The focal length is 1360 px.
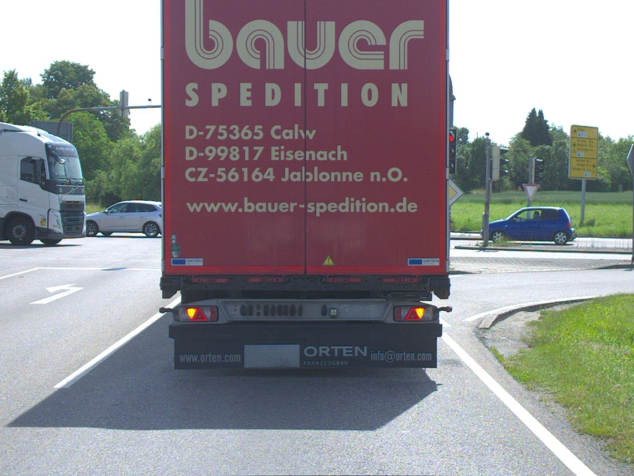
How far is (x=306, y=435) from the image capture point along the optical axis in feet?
30.2

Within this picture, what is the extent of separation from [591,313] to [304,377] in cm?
898

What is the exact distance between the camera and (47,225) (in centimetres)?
4416

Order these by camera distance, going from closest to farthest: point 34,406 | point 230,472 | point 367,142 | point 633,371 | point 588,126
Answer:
point 230,472
point 34,406
point 367,142
point 633,371
point 588,126

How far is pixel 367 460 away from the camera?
8.41m

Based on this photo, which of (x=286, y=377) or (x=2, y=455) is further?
(x=286, y=377)

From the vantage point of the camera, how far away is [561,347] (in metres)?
15.2

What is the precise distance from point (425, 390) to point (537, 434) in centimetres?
240

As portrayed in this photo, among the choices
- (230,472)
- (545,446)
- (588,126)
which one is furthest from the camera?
(588,126)

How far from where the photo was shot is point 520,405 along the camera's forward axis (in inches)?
423

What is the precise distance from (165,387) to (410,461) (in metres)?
3.78

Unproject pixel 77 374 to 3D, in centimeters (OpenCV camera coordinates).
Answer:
(-218, 123, 1238)

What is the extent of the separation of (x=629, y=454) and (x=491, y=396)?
277 cm

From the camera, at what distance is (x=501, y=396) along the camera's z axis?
439 inches

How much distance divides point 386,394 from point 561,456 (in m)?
3.14

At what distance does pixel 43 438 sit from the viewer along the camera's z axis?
8930mm

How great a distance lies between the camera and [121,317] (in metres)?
18.6

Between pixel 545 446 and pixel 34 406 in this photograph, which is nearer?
pixel 545 446

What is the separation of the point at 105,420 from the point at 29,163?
35.7m

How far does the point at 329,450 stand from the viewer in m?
8.61

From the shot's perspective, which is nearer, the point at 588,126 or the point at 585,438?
the point at 585,438

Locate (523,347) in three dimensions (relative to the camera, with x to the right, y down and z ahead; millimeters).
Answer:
(2430, 1277, 15959)

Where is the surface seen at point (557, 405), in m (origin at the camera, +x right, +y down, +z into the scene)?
(1.93, 1.34, 10.89)
